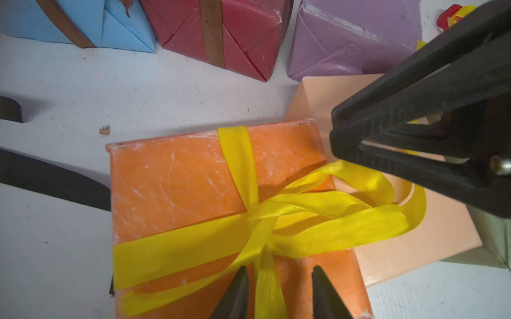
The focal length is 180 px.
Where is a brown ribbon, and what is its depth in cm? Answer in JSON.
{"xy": [211, 20], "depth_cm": 17.2}
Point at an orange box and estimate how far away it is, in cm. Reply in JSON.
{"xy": [174, 189], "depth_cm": 10.5}
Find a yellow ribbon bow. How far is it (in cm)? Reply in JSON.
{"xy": [343, 223], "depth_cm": 11.4}
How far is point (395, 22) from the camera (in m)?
0.189
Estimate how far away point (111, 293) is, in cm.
14.3
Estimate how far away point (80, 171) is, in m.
0.165
